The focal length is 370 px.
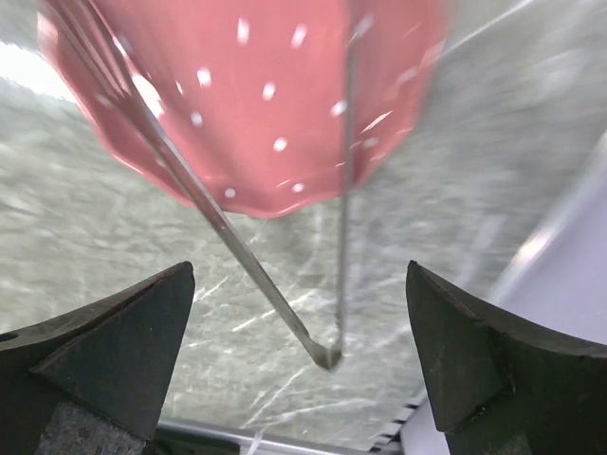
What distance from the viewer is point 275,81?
20.7 centimetres

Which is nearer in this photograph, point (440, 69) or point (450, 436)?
point (450, 436)

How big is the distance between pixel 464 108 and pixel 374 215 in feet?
0.29

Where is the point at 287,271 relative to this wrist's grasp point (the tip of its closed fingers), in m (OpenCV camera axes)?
(-0.012, 0.017, 0.137)

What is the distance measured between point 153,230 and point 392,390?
0.27 meters

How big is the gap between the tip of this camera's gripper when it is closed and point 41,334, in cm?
8.8

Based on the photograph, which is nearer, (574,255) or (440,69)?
(440,69)

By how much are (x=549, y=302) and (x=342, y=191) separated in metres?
0.21

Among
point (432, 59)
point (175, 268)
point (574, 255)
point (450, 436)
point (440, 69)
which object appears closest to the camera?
point (450, 436)

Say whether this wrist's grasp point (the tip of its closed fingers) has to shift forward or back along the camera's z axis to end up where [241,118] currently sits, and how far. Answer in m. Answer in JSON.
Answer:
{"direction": "forward", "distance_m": 0.068}

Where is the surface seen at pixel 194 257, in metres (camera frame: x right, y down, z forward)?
(-0.086, 0.024, 0.277)

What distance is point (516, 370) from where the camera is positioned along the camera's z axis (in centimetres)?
6.8

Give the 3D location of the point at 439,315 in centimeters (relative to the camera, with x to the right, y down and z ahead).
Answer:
(3.8, 2.6, 10.9)

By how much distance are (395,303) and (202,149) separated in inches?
7.58

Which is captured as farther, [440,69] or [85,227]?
[85,227]

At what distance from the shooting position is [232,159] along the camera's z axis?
229mm

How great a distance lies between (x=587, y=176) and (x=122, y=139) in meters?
0.30

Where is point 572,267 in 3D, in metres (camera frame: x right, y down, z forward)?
(0.206, 0.033, 0.289)

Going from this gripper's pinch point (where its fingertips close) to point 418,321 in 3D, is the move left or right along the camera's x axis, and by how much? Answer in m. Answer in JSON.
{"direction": "right", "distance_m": 0.044}

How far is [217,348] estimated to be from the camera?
1.072 feet

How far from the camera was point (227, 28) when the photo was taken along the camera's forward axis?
0.636 ft

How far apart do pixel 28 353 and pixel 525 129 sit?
0.27m

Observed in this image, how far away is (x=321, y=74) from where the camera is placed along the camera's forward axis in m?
0.21

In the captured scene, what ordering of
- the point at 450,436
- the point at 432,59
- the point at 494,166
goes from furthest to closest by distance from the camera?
the point at 494,166, the point at 432,59, the point at 450,436

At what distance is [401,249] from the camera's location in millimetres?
280

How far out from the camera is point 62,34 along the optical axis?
0.602 ft

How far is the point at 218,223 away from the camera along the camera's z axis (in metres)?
0.26
